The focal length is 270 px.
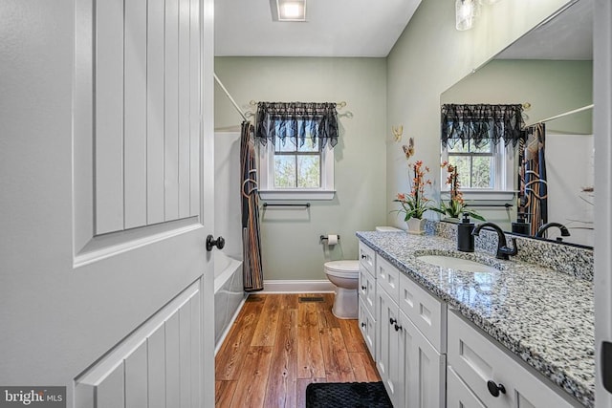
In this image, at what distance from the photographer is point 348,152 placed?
122 inches

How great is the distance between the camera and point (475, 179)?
5.28 ft

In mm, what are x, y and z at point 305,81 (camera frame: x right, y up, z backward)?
(-5, 1378, -3049)

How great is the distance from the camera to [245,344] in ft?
6.63

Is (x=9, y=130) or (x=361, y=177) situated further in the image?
(x=361, y=177)

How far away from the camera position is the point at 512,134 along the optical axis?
134 cm

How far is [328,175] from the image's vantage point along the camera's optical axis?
3.08 meters

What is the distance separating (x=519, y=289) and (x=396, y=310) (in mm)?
563

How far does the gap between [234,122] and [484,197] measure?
2.50m

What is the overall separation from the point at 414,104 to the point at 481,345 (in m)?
2.18

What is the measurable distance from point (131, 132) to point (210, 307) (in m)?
0.74

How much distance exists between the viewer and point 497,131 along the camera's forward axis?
4.69ft

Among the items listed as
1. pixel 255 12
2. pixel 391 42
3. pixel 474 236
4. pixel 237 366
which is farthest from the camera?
pixel 391 42

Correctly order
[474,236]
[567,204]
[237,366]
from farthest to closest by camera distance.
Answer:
1. [237,366]
2. [474,236]
3. [567,204]

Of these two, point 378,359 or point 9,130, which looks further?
point 378,359

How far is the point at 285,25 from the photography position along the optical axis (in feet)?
8.12

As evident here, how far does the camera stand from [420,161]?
2.28 meters

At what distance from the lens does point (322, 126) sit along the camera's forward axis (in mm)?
2973

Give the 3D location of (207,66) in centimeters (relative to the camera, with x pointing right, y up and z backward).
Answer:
(-37, 52, -102)

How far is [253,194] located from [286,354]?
153cm

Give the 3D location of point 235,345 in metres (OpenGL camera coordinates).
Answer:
(-0.52, -1.05, -2.01)

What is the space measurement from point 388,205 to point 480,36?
5.93 ft

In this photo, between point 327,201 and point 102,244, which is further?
point 327,201
